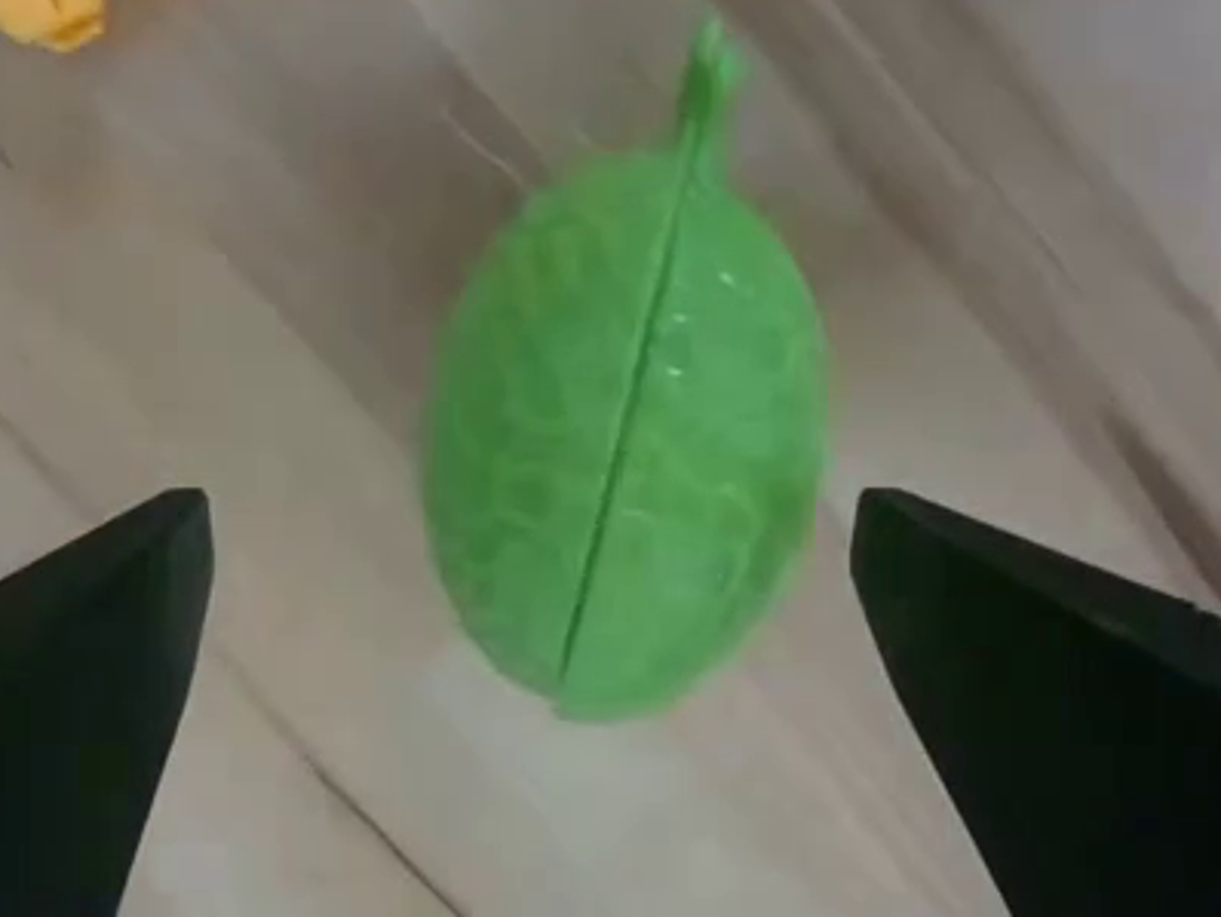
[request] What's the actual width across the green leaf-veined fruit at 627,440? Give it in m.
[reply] roughly 0.046 metres
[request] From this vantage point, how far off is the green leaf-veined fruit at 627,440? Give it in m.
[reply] roughly 0.108 metres
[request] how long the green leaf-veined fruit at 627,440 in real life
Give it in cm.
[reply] roughly 6.5 centimetres
